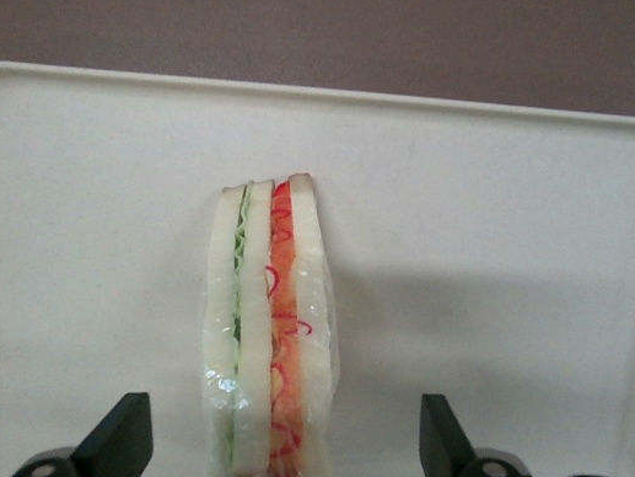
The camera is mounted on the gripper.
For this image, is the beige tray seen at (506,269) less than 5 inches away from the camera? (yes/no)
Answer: no
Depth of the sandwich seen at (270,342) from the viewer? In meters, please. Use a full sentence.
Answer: The sandwich seen at (270,342) lies at roughly 0.174 meters from the camera.
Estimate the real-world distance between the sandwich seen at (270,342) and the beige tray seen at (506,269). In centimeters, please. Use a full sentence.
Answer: The distance separating the sandwich seen at (270,342) and the beige tray seen at (506,269) is roughly 13.5 centimeters.
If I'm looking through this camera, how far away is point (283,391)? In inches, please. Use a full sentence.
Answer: Point (283,391) is at a depth of 6.6 inches.
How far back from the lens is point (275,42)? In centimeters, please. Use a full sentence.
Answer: Point (275,42) has a depth from the camera of 23.6 centimeters.
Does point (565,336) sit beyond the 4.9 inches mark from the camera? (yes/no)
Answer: yes
